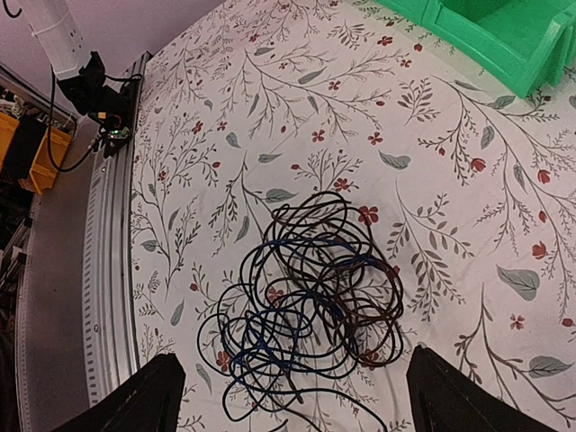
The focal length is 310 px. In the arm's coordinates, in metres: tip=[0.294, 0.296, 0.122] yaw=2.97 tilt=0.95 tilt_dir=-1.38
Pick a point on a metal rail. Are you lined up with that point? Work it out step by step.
Metal rail: at (109, 270)
Where the gripper would land if it went straight down: (369, 353)
Gap right in the picture ≈ -0.331 m
Gap up in the picture ≈ 0.092 m
Picture right, in the arm's axes = (cos(yaw), sin(yaw)) = (cos(2.97), sin(2.97)) = (-0.985, 0.171)
Picture up, in the arm's axes = (-sin(yaw), cos(yaw)) = (-0.171, -0.985)
Move = gap right × picture right + gap up × picture up = -0.331 × (-0.985, 0.171) + 0.092 × (-0.171, -0.985) = (0.310, -0.147) m
Target = tip + move = (0.294, 0.296) + (0.310, -0.147) = (0.604, 0.149) m
Distance to move = √(0.310² + (-0.147)²) = 0.343 m
Lined up (within 0.02 m)? 0.343 ≥ 0.02, so no
